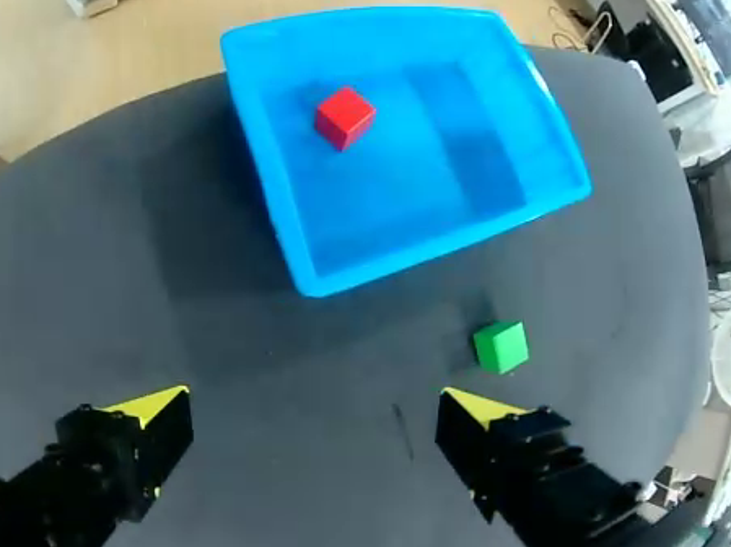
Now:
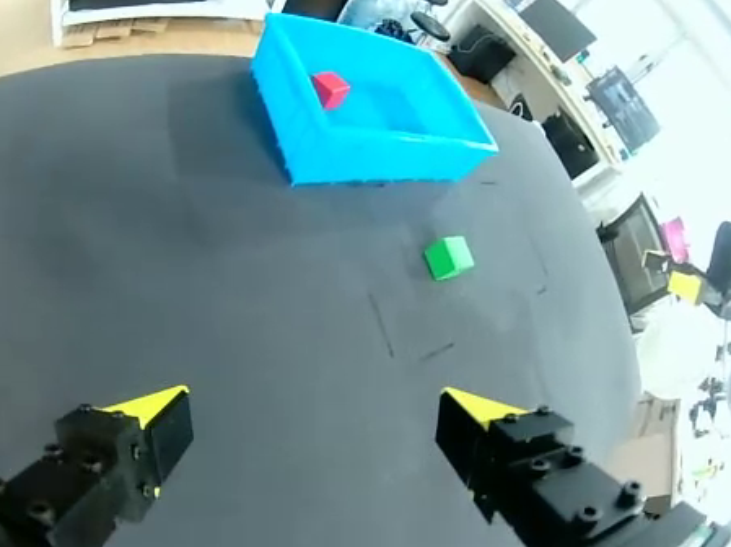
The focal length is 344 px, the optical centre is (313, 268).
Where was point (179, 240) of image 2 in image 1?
[190, 378]
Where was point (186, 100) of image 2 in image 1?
[165, 180]
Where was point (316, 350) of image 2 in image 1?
[332, 465]
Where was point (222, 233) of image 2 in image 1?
[230, 366]
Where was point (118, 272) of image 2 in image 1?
hidden
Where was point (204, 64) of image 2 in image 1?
[180, 107]
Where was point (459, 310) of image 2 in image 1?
[503, 394]
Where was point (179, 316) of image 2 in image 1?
[205, 448]
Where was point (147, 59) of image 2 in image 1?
[113, 121]
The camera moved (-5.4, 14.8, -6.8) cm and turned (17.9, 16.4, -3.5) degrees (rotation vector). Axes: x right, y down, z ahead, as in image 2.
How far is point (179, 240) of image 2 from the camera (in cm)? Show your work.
Same point in image 1: (190, 378)
Lens distortion: too large to triangulate
Depth: about 22.1 cm
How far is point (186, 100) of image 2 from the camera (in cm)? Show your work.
Same point in image 1: (165, 180)
Lens distortion: too large to triangulate
Depth: about 26.9 cm
